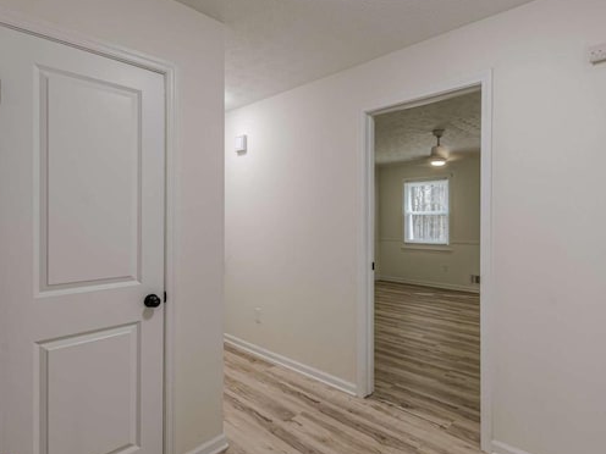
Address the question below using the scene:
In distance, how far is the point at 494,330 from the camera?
2010mm

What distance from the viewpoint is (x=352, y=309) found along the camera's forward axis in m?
2.76

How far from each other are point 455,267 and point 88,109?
6.48 m

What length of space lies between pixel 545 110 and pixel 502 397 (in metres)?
1.59

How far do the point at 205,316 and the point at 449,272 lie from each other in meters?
5.79

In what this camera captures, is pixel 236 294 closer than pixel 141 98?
No

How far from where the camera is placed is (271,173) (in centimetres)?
344

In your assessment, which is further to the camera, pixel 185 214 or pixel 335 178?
pixel 335 178

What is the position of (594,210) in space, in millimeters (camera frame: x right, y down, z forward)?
(1412, -80, 1646)

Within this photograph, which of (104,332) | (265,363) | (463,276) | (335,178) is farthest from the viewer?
(463,276)

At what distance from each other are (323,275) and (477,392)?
1496mm

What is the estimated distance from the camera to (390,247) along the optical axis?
7.89m

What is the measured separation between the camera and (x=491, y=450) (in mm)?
1995

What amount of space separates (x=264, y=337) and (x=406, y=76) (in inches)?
103

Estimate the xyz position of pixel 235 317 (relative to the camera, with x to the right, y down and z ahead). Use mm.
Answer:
(-702, 961, 3928)

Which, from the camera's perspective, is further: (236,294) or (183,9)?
(236,294)

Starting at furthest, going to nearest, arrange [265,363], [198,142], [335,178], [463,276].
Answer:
[463,276]
[265,363]
[335,178]
[198,142]

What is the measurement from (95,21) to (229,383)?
257cm

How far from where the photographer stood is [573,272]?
1.72m

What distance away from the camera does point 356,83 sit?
2735mm

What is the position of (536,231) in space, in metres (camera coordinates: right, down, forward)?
(1.25, 0.02, 1.84)

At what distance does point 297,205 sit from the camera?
3.19 metres

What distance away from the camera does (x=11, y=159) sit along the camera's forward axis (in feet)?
5.00
